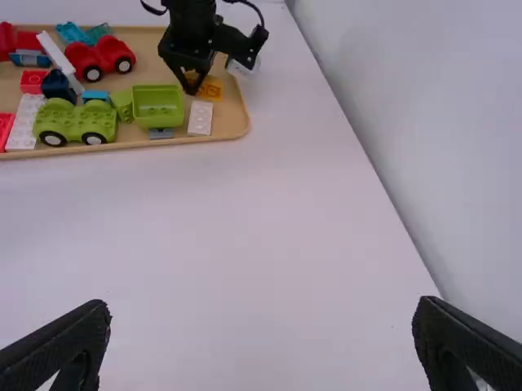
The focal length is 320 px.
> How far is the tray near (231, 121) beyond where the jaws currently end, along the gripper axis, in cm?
42.6 centimetres
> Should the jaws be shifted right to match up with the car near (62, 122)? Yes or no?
no
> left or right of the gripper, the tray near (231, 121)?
left
